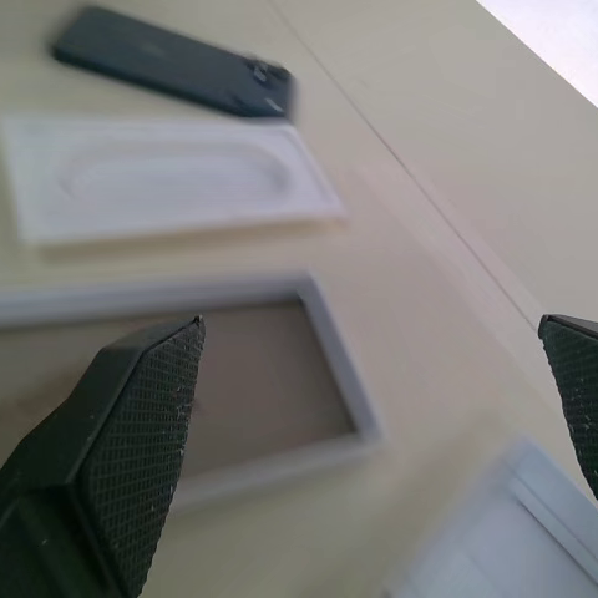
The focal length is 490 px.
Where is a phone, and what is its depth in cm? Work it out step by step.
Location: (199, 80)
Edges: (65, 30), (290, 99)
Span in pixels = √((290 - 65)² + (99 - 30)²) = 235 px
Physical span ≈ 16.0 cm
Depth = focal length × physical span / span in pixels = 490 × 16.0 / 235 = 33.4 cm
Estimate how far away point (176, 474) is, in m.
0.085
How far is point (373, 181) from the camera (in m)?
0.354
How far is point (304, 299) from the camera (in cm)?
25.4
